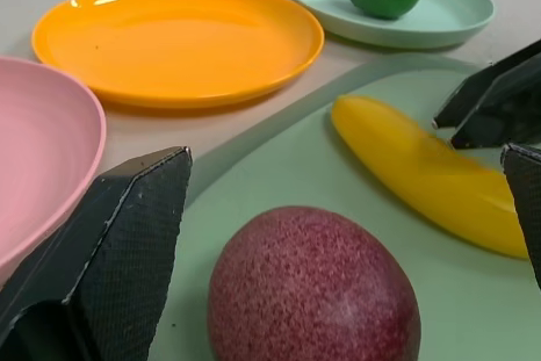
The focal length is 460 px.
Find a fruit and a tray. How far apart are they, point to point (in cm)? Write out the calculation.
Fruit: pixel (315, 316), depth ≈ 11.2 cm
Tray: pixel (475, 296), depth ≈ 17.6 cm
Gap in the image plane ≈ 6.7 cm
Depth gap = 17.6 − 11.2 = 6.4 cm
Straight-line distance = √(gap in the image plane² + depth gap²) = √(6.7² + 6.4²) = 9.3 cm
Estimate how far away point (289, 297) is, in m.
0.12
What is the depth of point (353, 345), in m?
0.11
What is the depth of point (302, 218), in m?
0.14
